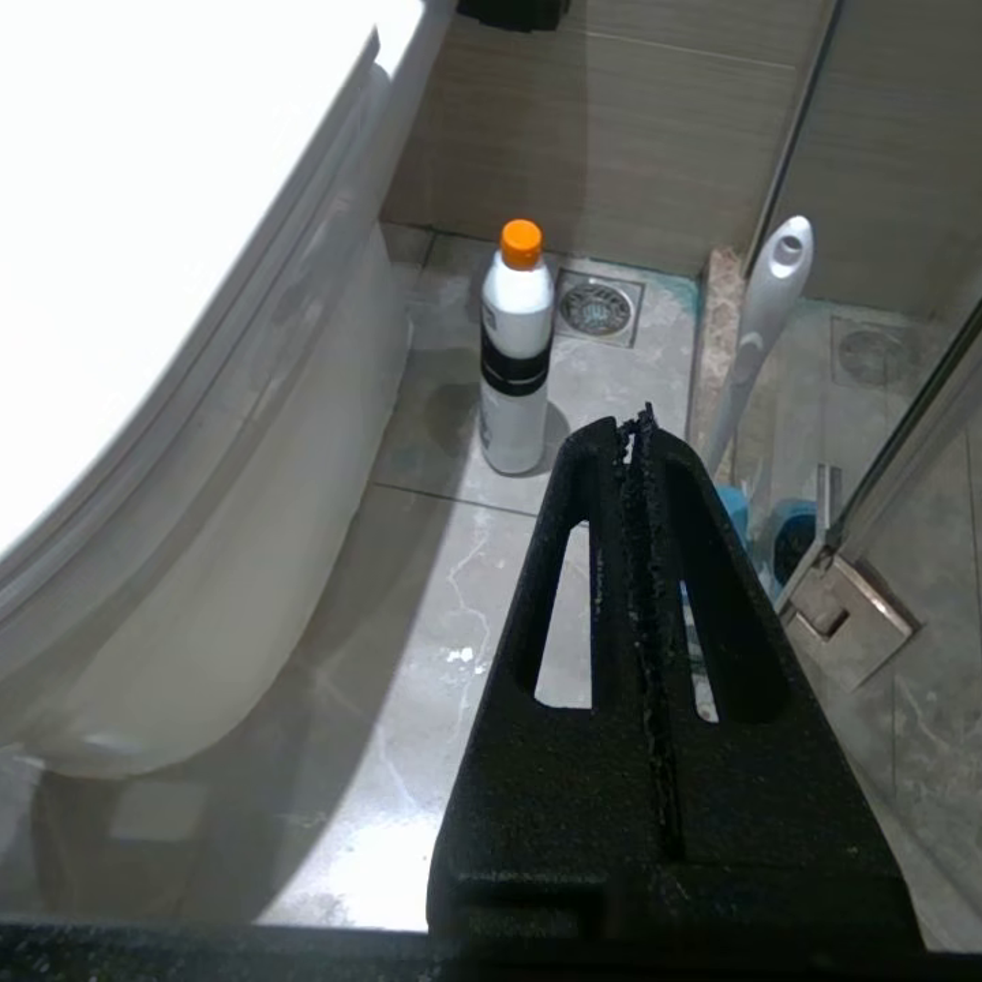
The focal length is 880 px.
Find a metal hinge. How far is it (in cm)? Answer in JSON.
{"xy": [842, 615], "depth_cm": 47.6}
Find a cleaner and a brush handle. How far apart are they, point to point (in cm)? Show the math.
Cleaner: at (517, 355), depth: about 70.9 cm
Brush handle: at (761, 329), depth: about 46.2 cm
Difference across the image: about 13.5 cm
Depth difference = 70.9 - 46.2 = 24.7 cm
Total distance = sqrt(difference across the image^2 + depth difference^2) = sqrt(13.5^2 + 24.7^2) = 28.1 cm
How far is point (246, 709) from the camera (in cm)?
71.0
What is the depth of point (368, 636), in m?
0.754
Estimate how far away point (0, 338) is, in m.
0.367
